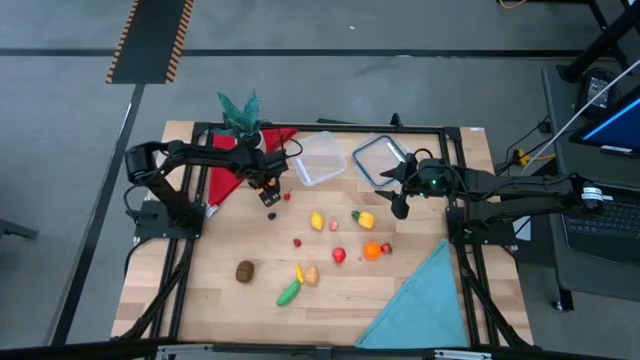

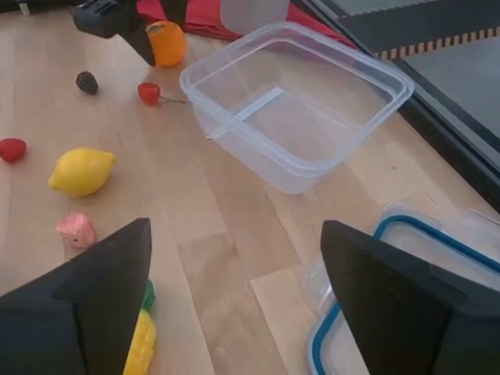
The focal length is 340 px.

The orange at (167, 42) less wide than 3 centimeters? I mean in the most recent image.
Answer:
No.
